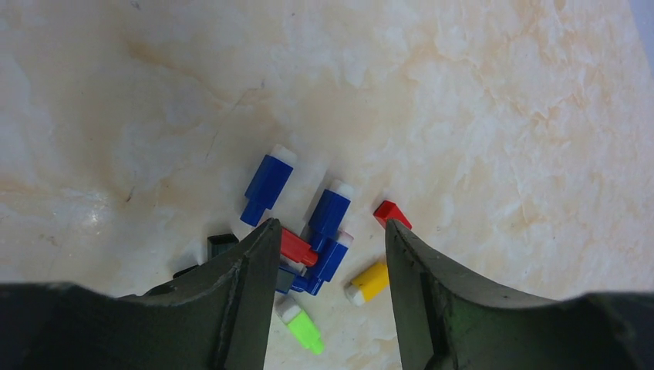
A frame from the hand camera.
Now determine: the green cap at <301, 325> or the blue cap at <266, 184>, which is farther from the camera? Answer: The green cap.
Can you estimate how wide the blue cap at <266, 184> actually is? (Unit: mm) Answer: 15 mm.
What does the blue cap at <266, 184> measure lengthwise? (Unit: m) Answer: 0.03 m.
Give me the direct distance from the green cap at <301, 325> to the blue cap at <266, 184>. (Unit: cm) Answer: 8 cm.
